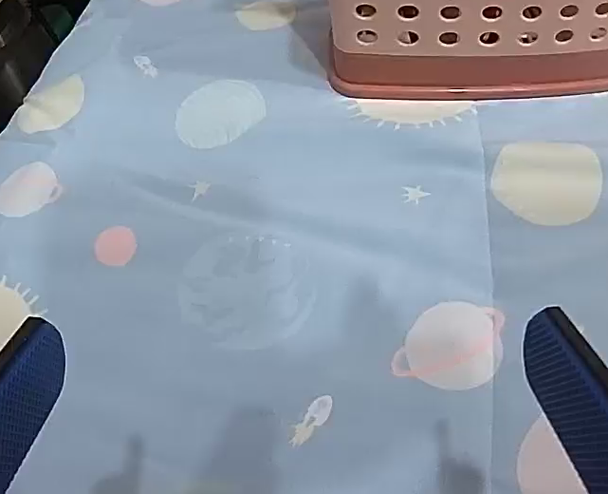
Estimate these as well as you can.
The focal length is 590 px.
The spot at pixel (492, 324) lies at roughly 209 mm from the camera.
Measured in 3D, the distance from the spot at pixel (492, 324) to the spot at pixel (303, 139) is 120 mm.
The distance from the spot at pixel (102, 391) to the spot at pixel (472, 389) is 135 mm.
The picture puts the spot at pixel (303, 139) at a depth of 266 mm.
The z-distance from the camera to the spot at pixel (102, 391) is 209 mm.
Between the spot at pixel (606, 402) and the spot at pixel (253, 218), the one that lies farther from the camera is the spot at pixel (253, 218).
